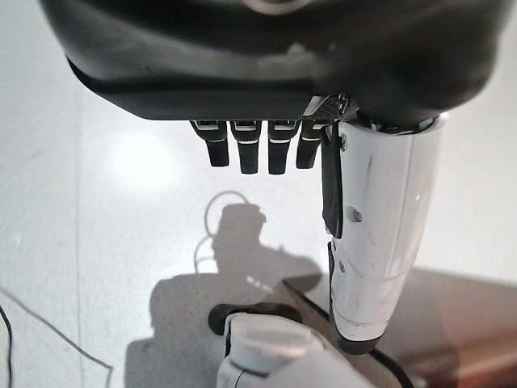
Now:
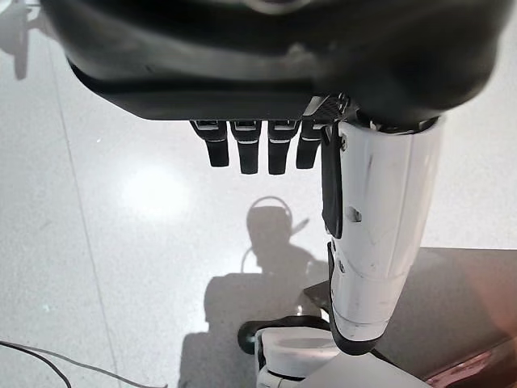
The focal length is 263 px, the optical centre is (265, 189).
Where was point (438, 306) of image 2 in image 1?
[401, 319]
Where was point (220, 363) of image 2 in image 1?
[187, 341]
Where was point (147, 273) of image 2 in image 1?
[127, 239]
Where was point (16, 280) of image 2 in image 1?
out of view
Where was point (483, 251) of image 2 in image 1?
[449, 276]
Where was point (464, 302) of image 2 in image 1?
[425, 320]
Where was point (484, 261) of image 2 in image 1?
[448, 285]
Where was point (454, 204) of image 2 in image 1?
[432, 228]
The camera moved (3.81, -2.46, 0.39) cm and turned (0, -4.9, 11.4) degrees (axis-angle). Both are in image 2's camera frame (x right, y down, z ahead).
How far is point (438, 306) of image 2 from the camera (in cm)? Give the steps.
Same point in image 1: (401, 319)
Lens distortion: small
Corrected for the turn = (401, 319) rotated by (0, 4.9, -11.4) degrees = (456, 293)
Parallax in x = 456 - 438 = 18 px
Pixels from centre = 456 - 265 = 191 px
Depth = (focal length * move right - pixels from centre * move ahead) / parallax = (263 * 3.81 - 191 * 0.39) / 18 = (1002.03 - 74.49) / 18 = 927.54 / 18 = 51.5 cm
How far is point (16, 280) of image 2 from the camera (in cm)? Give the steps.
Same point in image 1: out of view, so can't triangulate
Depth by eye ~ 52.4 cm
